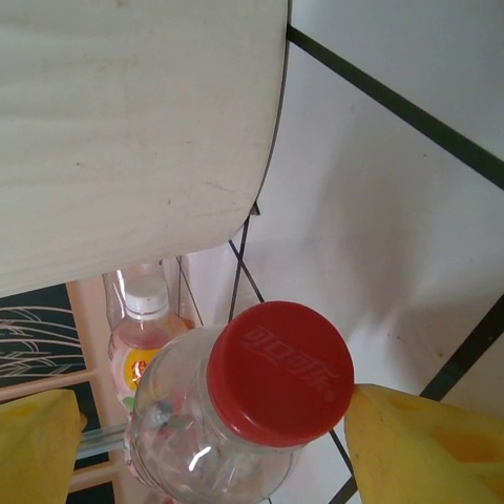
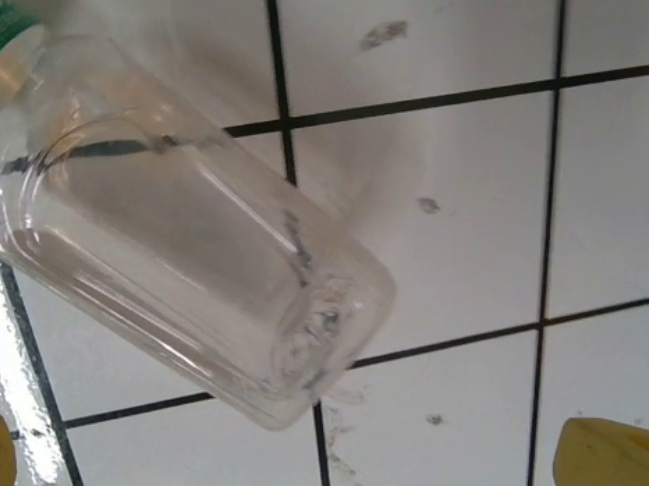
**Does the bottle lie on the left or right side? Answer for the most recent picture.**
Left

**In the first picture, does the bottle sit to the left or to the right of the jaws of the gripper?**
Left

